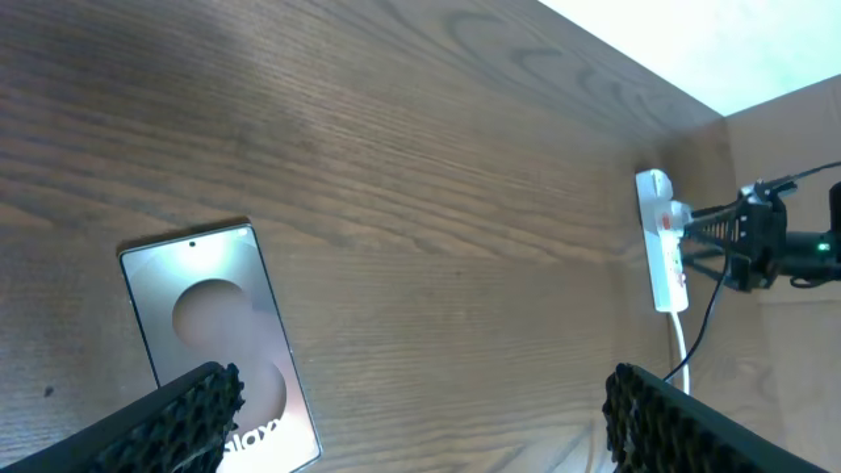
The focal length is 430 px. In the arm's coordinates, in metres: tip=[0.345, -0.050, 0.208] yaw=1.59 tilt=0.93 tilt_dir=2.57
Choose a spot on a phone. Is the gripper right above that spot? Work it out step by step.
Phone: at (197, 277)
Where the gripper would land: (212, 364)
Offset right in the image ~ -0.017 m
Offset up in the image ~ 0.050 m
Image right, in the arm's axes = (cos(yaw), sin(yaw)) = (cos(1.59), sin(1.59)) = (-0.019, 1.000)
Image up, in the arm's axes = (-sin(yaw), cos(yaw)) = (-1.000, -0.019)
Move = offset right * image right + offset up * image up = -0.017 * (-0.019, 1.000) + 0.050 * (-1.000, -0.019) = (-0.050, -0.018) m
Target = tip + move = (0.345, -0.050) + (-0.050, -0.018) = (0.295, -0.068) m
Distance to move = sqrt((-0.050)**2 + (-0.018)**2) = 0.053 m
Lined up (within 0.02 m)? 0.053 >= 0.02, so no
